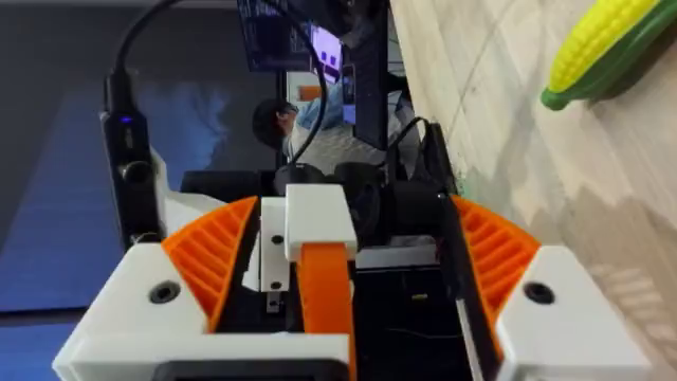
The depth at the surface at 66,152 is 80.7in.
The surface at 271,182 lies at roughly 13.2in from the camera.
The Euclidean distance from the surface at 26,104 to the surface at 150,211 measures 96.1in.
